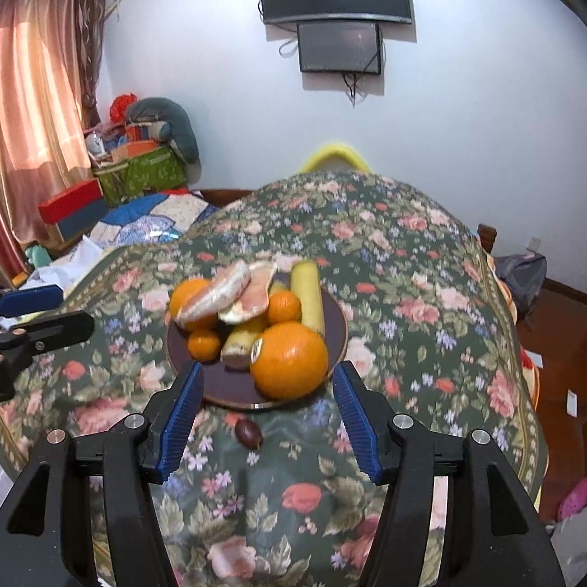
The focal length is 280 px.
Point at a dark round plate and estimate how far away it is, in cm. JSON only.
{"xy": [228, 388], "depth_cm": 25.1}
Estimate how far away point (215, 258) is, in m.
0.46
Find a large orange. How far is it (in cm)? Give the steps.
Pixel: (288, 365)
Endpoints: (251, 360), (328, 360)
Apparent size = 328 - 251 = 77 px
Actual size ~ 6.1 cm
Depth = focal length * actual size / apparent size = 280 * 6.1 / 77 = 22.2 cm
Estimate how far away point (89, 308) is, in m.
0.35
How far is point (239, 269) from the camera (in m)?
0.28
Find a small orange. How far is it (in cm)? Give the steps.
Pixel: (286, 306)
Endpoints: (267, 309), (300, 304)
Apparent size = sqrt((300 - 267)**2 + (309 - 304)**2) = 33 px
Actual size ~ 3.1 cm
Depth = focal length * actual size / apparent size = 280 * 3.1 / 33 = 26.3 cm
